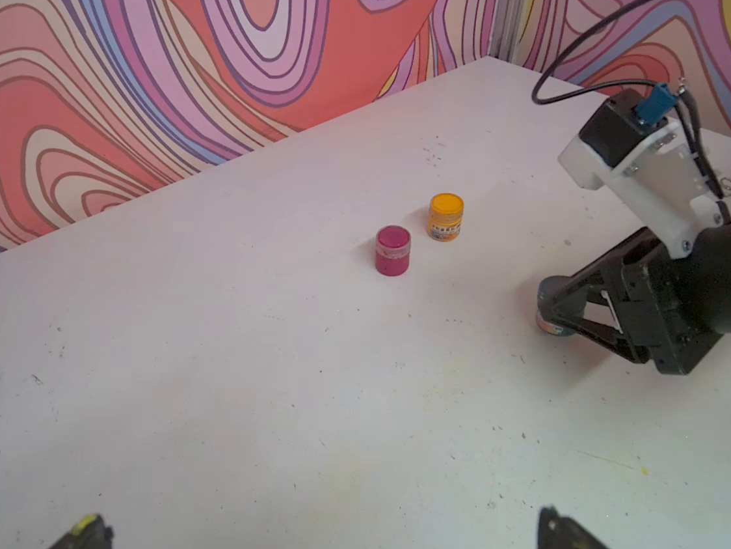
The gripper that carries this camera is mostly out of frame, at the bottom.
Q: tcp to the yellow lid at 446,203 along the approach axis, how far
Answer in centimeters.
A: 36.9 cm.
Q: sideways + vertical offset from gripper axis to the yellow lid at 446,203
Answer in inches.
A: The gripper should go 5.0 in to the right and 1.4 in down.
